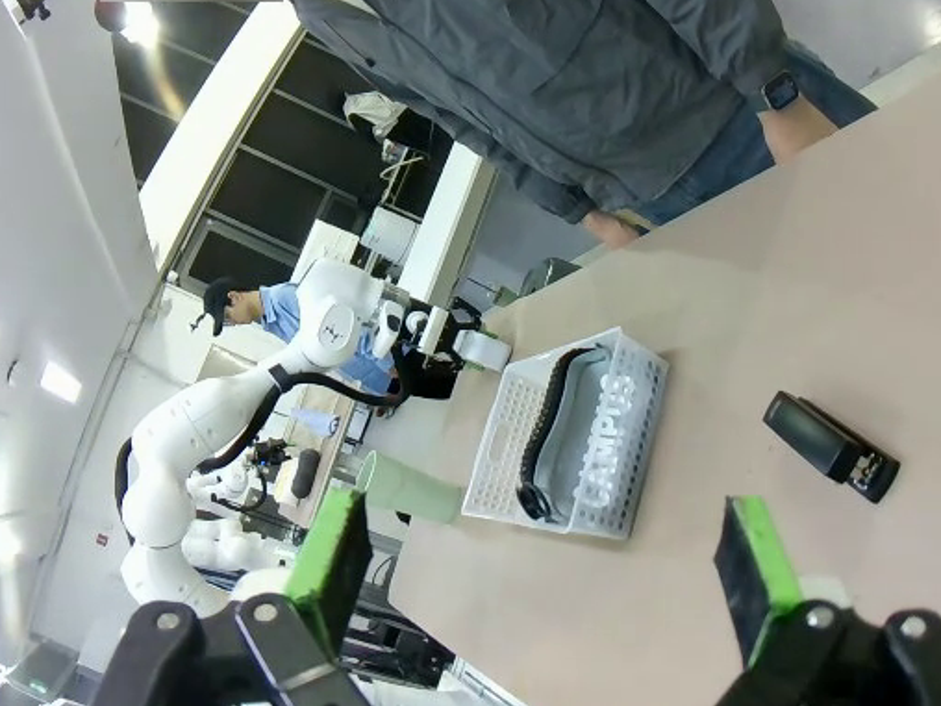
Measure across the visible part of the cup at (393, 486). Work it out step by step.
Physical size ≈ 16.7 cm
Edge pixels: (359, 471), (455, 514)
Size in the image = √((455 − 359)² + (514 − 471)²) = 105 px
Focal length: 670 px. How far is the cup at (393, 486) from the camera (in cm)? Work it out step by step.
Distance = focal length × physical size / size in the image = 670 × 16.7 / 105 = 106.6 cm
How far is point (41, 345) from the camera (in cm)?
310.5
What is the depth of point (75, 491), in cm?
424.6
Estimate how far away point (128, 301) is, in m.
4.430
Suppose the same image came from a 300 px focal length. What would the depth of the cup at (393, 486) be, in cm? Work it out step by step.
Distance = focal length × physical size / size in the image = 300 × 16.7 / 105 = 47.7 cm
